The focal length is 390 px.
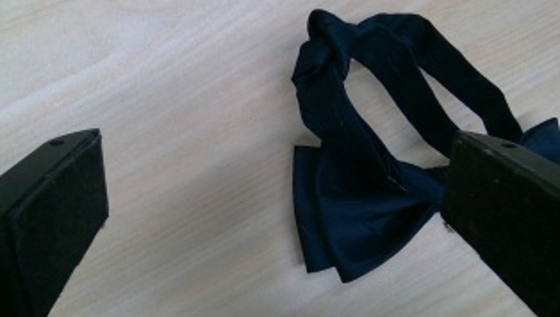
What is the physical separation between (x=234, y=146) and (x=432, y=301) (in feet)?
0.334

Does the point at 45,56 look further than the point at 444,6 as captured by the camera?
No

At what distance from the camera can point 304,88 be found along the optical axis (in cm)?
14.5

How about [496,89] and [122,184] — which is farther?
[496,89]

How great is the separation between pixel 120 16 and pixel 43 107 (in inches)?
1.86

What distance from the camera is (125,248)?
0.478ft

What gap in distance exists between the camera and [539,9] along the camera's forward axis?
17.9 centimetres

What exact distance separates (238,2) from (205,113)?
48 mm

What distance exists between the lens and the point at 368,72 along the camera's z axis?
165 millimetres

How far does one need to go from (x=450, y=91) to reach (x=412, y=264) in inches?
2.93

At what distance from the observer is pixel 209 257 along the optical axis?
0.151 m

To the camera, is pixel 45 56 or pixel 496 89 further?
pixel 496 89

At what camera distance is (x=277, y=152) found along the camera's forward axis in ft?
0.515

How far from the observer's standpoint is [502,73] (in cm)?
17.4

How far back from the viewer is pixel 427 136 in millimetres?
165

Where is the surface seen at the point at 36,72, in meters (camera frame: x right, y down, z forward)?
(-0.096, -0.034, 0.144)

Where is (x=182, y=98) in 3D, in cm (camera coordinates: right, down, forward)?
(-3.9, -2.4, 15.2)

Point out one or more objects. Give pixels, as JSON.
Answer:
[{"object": "bow tie", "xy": [370, 193]}]
